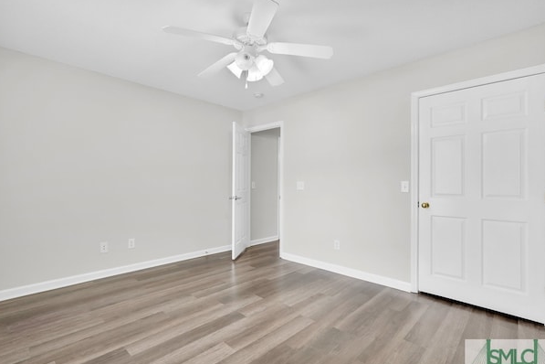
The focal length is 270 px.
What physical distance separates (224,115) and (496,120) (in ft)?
11.9

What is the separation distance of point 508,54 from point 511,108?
0.48m

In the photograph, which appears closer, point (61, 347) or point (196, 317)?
point (61, 347)

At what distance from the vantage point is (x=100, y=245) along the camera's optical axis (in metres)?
3.25

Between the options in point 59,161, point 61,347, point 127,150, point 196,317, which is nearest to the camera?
point 61,347

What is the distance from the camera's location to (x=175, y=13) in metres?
2.10

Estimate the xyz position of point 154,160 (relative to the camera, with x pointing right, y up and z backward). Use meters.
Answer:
(-1.66, 0.30, -3.76)

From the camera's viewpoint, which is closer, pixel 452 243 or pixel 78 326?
pixel 78 326

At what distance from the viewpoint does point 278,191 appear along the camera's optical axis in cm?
578

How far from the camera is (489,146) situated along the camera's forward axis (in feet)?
8.22

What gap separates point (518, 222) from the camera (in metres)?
2.37

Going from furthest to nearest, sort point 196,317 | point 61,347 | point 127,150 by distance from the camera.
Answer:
point 127,150
point 196,317
point 61,347

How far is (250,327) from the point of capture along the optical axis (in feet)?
7.08

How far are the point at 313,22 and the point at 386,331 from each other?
254cm

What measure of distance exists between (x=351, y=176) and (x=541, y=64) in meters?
1.91

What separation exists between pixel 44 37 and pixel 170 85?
4.59 ft

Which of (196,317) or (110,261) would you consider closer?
(196,317)

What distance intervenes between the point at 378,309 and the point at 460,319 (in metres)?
0.65

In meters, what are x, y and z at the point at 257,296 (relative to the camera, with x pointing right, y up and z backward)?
(-0.15, -1.18, -2.75)

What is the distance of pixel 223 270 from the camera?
141 inches

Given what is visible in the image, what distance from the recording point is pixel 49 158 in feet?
9.48

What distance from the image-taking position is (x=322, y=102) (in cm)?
374

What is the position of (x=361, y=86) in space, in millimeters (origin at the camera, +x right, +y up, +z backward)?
(1098, 1171, -3349)
